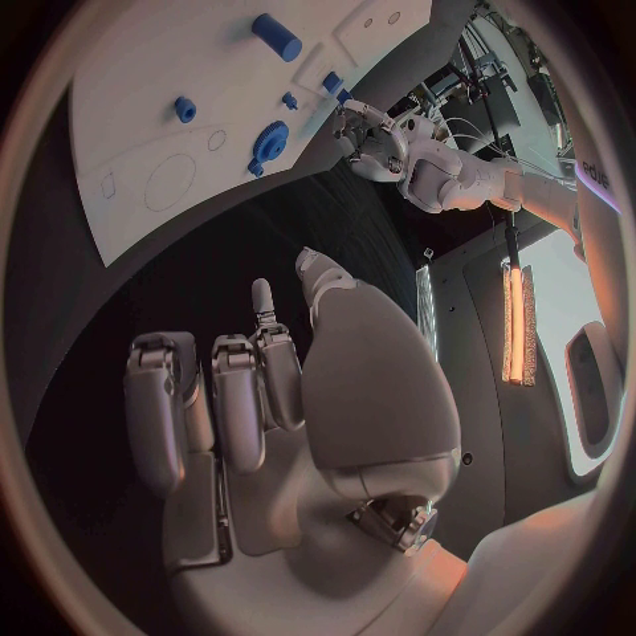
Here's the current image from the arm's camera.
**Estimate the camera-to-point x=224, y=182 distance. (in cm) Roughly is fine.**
~22 centimetres

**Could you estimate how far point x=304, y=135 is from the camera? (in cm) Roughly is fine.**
~29 centimetres

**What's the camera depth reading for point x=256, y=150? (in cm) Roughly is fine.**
~21 centimetres

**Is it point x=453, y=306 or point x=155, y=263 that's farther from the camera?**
point x=453, y=306

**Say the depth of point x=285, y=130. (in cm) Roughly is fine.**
~21 centimetres

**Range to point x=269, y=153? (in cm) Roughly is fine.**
~22 centimetres

